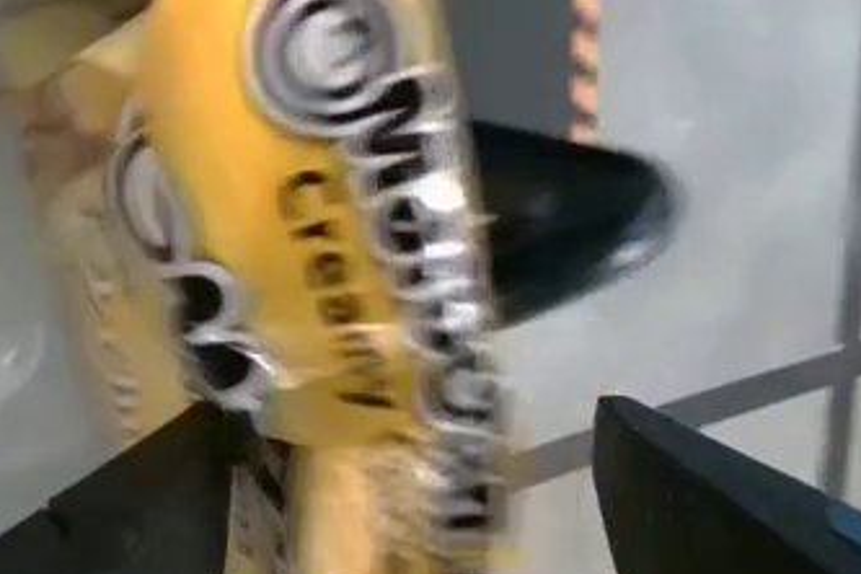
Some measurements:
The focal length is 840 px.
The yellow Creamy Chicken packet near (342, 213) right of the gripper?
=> no
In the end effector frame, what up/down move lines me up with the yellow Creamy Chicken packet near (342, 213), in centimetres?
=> 3.5 centimetres up
